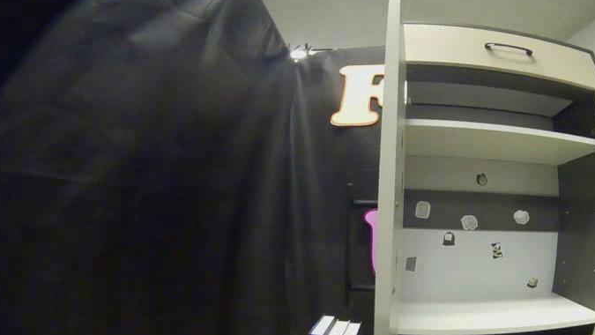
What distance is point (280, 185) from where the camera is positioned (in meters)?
0.540

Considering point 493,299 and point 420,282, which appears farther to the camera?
point 420,282

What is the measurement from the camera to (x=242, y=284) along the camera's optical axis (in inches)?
18.13

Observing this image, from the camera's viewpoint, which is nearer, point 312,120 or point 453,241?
point 453,241

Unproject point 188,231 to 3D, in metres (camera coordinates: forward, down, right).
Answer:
(0.440, 0.107, -0.189)

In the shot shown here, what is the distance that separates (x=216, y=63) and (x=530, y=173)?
57.8 centimetres

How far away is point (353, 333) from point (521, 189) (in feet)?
1.149

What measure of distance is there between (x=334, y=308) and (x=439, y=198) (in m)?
0.317

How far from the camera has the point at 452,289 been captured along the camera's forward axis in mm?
335

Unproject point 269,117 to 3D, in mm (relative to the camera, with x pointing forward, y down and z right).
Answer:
(552, -111, -59)

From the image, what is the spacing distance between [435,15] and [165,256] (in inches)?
45.48

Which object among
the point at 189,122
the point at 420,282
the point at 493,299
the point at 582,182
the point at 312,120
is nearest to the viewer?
the point at 582,182

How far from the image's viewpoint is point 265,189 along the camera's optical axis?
0.521 metres

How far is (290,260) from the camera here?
0.511 m

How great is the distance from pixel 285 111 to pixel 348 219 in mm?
282

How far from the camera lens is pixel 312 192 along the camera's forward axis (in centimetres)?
53.7

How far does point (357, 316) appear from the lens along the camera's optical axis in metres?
0.463

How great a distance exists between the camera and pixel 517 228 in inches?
12.44

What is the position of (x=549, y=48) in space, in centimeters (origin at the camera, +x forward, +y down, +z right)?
(22.4, -20.3, 28.6)

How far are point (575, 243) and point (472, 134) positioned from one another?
0.240 meters

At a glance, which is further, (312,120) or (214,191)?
(312,120)

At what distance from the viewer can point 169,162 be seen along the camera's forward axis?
17.43 inches

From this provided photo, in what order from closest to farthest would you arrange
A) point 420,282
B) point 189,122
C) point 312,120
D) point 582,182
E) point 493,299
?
point 582,182, point 493,299, point 420,282, point 189,122, point 312,120
